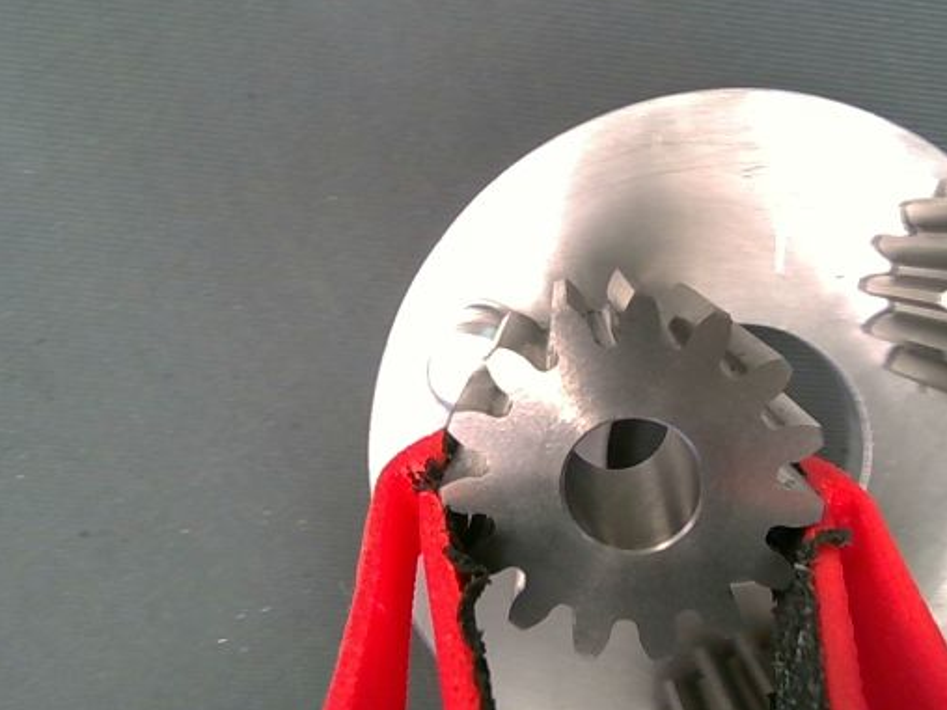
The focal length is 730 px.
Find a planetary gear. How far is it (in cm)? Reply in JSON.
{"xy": [631, 477], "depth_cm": 9.1}
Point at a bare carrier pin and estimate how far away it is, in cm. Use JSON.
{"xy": [470, 328], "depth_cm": 12.6}
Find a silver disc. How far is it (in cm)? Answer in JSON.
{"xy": [718, 207], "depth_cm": 12.4}
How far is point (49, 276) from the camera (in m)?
0.131
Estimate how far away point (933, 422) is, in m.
0.134
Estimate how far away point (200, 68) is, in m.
0.129
